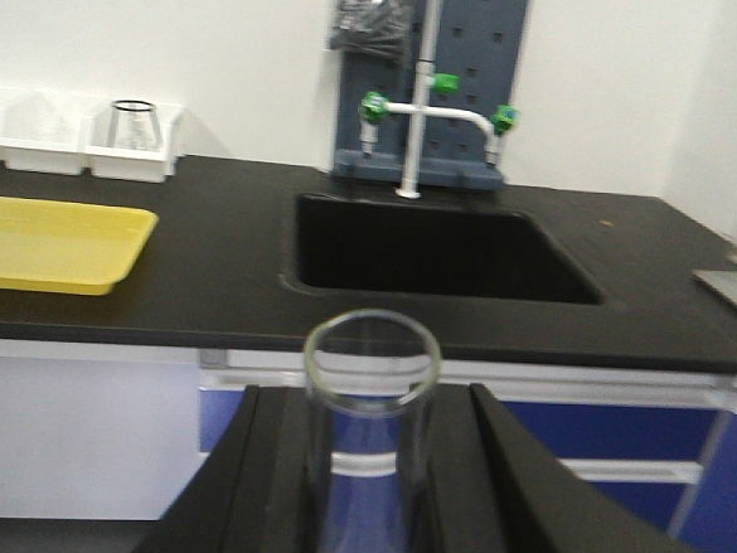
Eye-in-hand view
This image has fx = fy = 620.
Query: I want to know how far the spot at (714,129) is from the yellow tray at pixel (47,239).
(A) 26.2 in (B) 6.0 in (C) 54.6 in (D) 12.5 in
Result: (C) 54.6 in
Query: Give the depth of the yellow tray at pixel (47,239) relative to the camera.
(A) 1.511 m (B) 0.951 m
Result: (B) 0.951 m
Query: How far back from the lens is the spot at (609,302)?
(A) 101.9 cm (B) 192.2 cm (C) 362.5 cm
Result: (A) 101.9 cm
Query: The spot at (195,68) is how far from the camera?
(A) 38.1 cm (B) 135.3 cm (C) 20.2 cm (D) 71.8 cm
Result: (B) 135.3 cm
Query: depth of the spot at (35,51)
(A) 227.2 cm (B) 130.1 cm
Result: (B) 130.1 cm
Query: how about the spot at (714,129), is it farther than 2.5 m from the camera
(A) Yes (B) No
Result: (B) No
